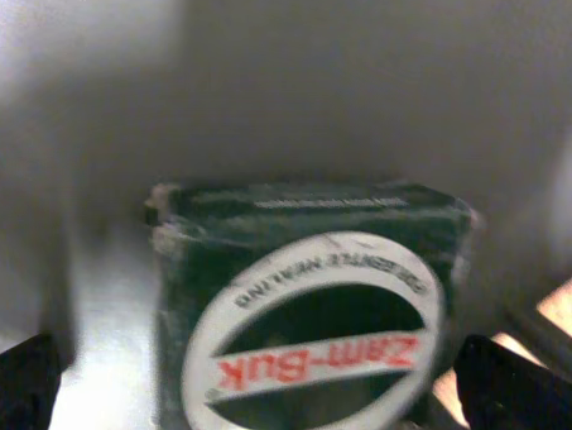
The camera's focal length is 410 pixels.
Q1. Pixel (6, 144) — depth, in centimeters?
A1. approx. 7 cm

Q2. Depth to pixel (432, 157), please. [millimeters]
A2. approx. 102 mm

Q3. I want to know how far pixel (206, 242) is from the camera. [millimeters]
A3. approx. 67 mm

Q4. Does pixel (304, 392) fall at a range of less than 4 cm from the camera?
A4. no

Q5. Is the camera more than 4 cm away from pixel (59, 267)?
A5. yes

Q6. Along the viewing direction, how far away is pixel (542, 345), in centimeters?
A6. approx. 11 cm

